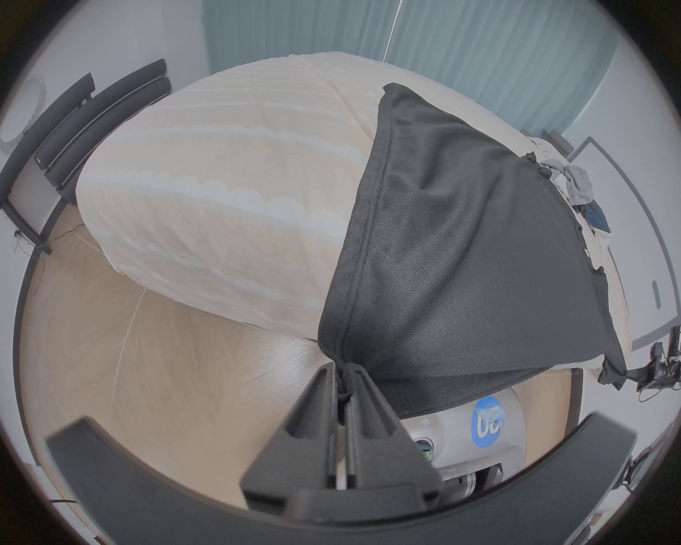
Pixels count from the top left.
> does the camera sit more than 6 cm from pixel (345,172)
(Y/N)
Y.
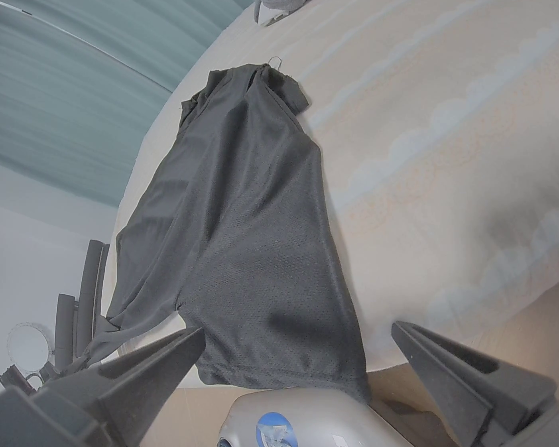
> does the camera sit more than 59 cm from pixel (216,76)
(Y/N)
N.
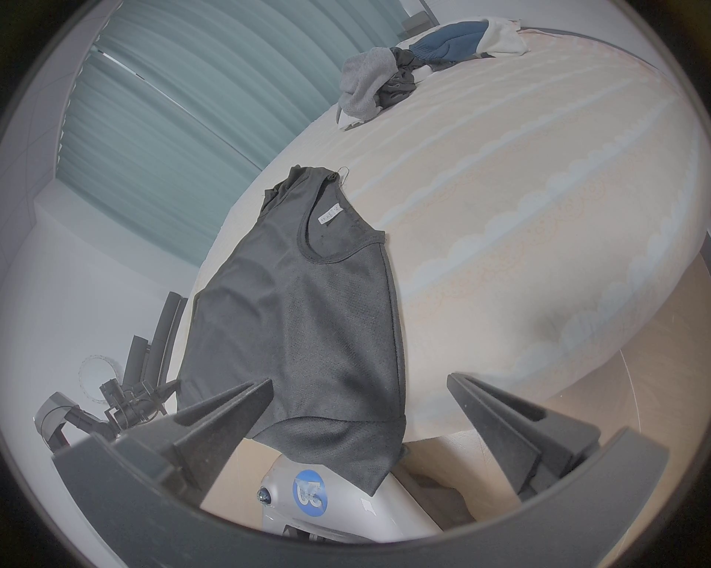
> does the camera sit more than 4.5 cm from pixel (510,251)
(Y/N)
Y.
